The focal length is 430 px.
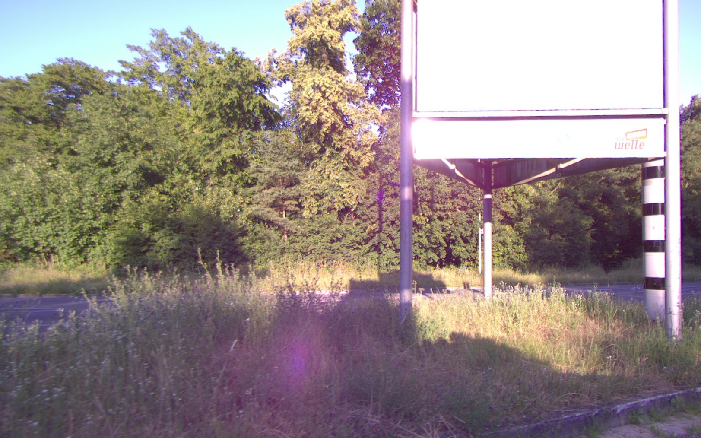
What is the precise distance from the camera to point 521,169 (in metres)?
7.32

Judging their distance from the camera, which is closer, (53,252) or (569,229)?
(53,252)

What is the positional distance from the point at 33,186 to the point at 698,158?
2133 inches

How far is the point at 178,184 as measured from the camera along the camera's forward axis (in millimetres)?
27173

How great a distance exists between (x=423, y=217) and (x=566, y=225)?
13074mm

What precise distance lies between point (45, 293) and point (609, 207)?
47.4 m

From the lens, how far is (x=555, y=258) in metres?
32.5

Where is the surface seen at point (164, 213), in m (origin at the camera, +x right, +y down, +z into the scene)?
(-10.76, -0.30, 25.07)

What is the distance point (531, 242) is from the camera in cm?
3078

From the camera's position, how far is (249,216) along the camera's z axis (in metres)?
31.6

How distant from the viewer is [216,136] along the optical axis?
32897 mm

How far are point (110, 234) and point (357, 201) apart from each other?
16.6m

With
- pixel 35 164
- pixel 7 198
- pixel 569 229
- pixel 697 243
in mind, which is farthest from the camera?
pixel 697 243

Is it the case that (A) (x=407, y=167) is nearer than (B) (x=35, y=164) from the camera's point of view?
Yes

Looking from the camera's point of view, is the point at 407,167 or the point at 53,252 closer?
the point at 407,167

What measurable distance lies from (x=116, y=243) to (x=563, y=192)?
1525 inches

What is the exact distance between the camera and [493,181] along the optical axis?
310 inches

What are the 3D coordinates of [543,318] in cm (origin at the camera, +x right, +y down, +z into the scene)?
(288, 143, 620)

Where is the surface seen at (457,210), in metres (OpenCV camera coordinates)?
(6.95, -0.52, 27.44)

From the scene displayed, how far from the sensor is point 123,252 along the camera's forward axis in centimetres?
2401

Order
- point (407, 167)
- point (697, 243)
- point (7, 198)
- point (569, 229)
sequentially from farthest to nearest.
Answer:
point (697, 243)
point (569, 229)
point (7, 198)
point (407, 167)

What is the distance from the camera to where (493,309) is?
20.7 feet

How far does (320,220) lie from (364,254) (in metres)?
3.57
